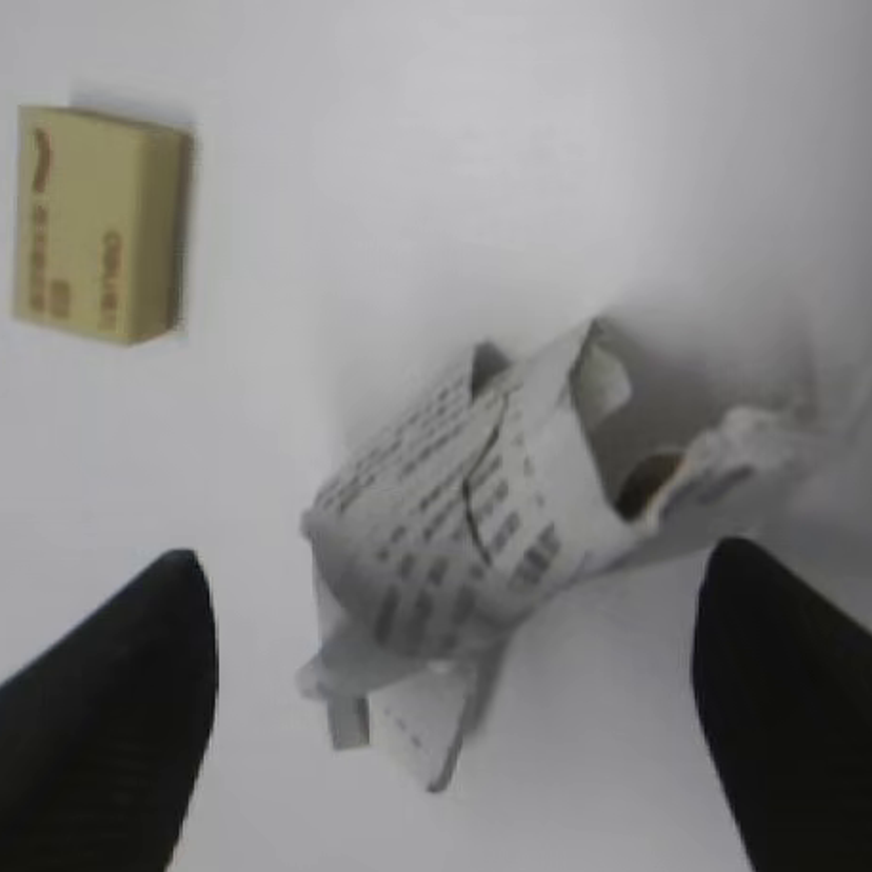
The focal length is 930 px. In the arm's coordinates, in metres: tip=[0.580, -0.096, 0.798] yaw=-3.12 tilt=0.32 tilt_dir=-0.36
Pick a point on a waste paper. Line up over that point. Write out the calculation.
Waste paper: at (511, 511)
Going straight down, the gripper lands at: (456, 616)
Gap right in the image ≈ 0.009 m
Gap up in the image ≈ 0.021 m
Image right, in the arm's axes = (cos(yaw), sin(yaw)) = (cos(-3.12), sin(-3.12)) = (-1.000, -0.022)
Image up, in the arm's axes = (-sin(yaw), cos(yaw)) = (0.022, -1.000)
Move = gap right · image right + gap up · image up = 0.009 · (-1.000, -0.022) + 0.021 · (0.022, -1.000) = (-0.009, -0.021) m
New position = tip + move = (0.580, -0.096) + (-0.009, -0.021) = (0.571, -0.117) m
Length of the move = √((-0.009)² + (-0.021)²) = 0.023 m
Already lined up (within 0.02 m)? 0.023 ≥ 0.02, so no
